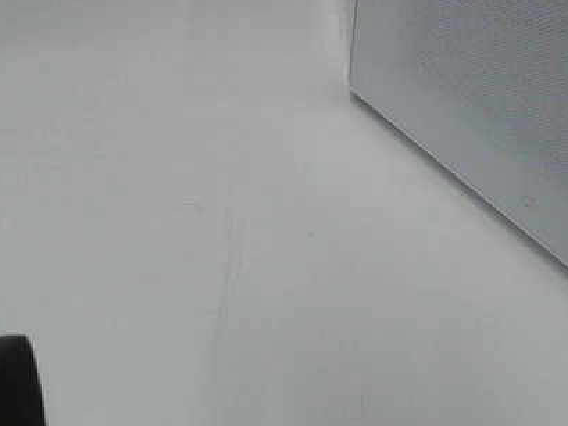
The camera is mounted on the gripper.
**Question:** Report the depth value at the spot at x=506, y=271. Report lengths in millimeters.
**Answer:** 428 millimeters

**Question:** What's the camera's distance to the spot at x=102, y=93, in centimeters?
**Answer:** 54.9 centimeters

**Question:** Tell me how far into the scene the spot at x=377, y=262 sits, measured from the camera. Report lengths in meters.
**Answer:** 0.435 meters

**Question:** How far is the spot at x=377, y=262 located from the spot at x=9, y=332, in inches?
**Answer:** 8.7 inches

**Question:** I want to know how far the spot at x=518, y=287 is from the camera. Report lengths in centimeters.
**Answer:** 41.9 centimeters

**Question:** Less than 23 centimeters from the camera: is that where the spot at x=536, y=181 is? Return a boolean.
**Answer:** false

